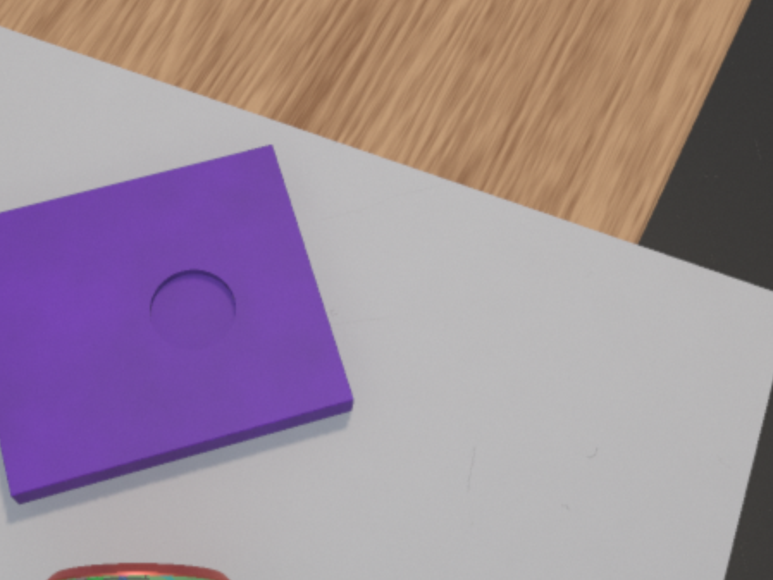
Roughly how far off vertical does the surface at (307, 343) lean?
90 deg
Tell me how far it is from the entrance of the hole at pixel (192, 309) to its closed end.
5 millimeters
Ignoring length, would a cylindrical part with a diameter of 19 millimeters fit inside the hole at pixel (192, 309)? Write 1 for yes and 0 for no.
1
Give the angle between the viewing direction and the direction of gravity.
22 deg
